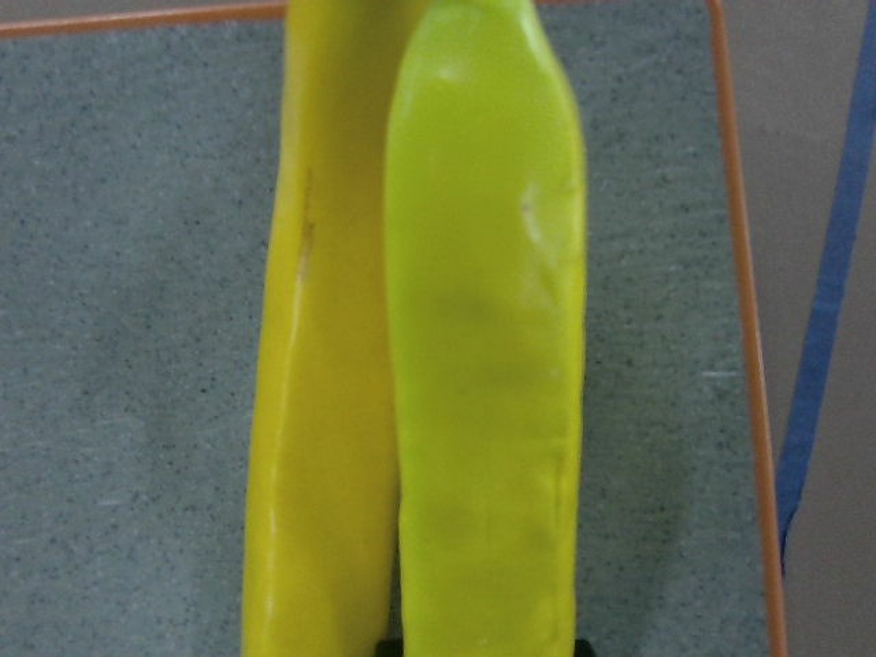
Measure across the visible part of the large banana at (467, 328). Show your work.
Physical size: about 4.2 cm
Endpoints: (390, 328), (582, 328)
Size in pixels = 582 - 390 = 192 px
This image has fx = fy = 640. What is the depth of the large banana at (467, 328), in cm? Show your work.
Depth = focal length * physical size / size in pixels = 640 * 4.2 / 192 = 14.0 cm
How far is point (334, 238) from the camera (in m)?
0.15
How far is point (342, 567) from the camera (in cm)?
15.0
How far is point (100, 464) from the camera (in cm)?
15.7
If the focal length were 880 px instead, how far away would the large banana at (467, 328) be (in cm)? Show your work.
Depth = focal length * physical size / size in pixels = 880 * 4.2 / 192 = 19.2 cm
